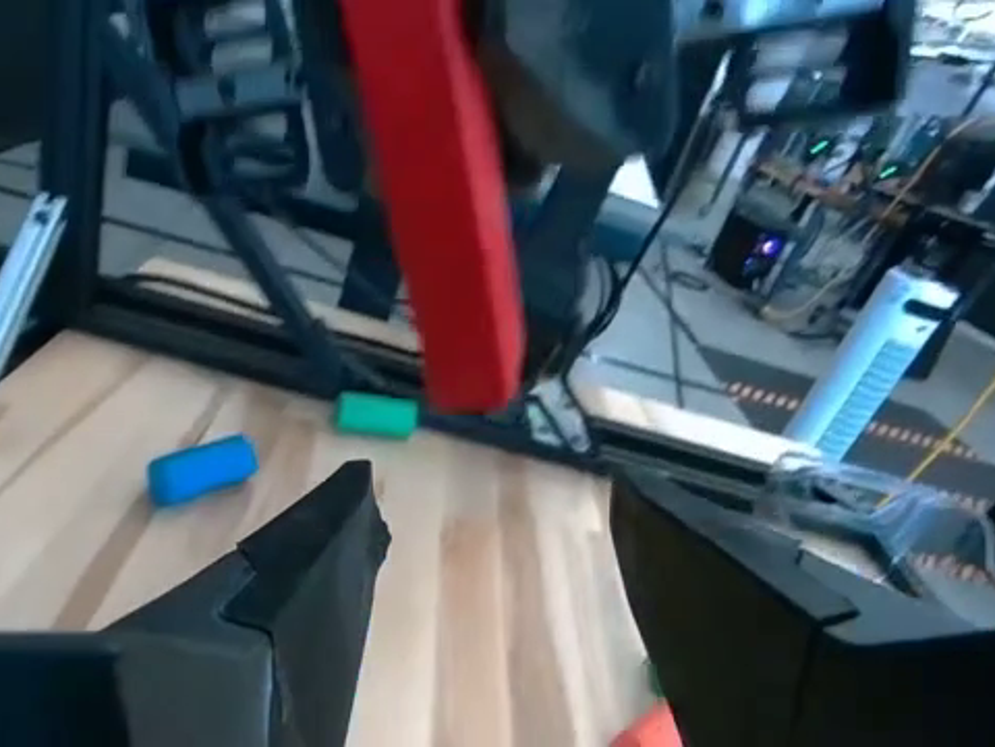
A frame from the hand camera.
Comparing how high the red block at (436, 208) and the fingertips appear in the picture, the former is higher.
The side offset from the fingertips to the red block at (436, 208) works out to 11 mm to the left.
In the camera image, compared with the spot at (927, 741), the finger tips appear higher.
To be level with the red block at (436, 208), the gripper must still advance 9 mm.
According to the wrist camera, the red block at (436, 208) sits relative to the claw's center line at 43 mm up.
